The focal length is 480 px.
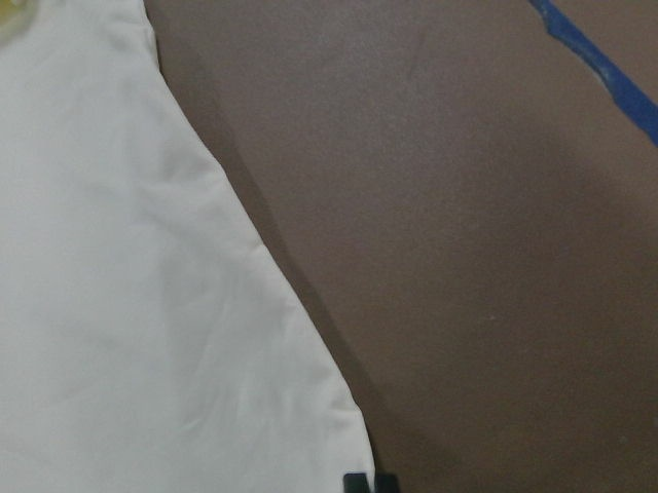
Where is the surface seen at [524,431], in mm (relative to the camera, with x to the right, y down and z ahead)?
(64, 62, 156)

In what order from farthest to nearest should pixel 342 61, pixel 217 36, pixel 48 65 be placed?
pixel 48 65 > pixel 217 36 > pixel 342 61

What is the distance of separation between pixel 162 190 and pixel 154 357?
0.249 feet

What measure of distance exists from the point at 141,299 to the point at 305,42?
0.466 feet

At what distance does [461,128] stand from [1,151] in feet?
0.813

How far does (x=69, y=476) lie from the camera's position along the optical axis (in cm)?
19.6

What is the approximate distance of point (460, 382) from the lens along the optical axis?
166mm

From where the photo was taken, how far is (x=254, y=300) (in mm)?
192

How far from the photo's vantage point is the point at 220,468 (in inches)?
7.05

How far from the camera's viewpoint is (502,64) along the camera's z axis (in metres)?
0.196

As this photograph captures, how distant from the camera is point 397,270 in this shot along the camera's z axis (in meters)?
0.184

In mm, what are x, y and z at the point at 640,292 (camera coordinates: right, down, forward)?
(103, 16, 158)

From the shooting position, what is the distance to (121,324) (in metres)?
0.209

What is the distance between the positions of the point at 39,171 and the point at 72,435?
0.138m

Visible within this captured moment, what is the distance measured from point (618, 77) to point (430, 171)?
0.256 feet

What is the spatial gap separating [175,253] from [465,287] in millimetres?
124

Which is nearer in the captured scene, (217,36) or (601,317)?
(601,317)

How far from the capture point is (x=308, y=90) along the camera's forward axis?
0.220 meters

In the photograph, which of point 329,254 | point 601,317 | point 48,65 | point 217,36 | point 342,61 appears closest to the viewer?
point 601,317

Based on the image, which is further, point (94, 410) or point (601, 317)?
point (94, 410)

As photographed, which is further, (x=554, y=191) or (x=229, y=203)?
(x=229, y=203)

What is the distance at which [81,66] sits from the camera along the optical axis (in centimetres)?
26.6

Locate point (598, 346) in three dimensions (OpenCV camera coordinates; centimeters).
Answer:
(8.9, 3.4, 15.7)
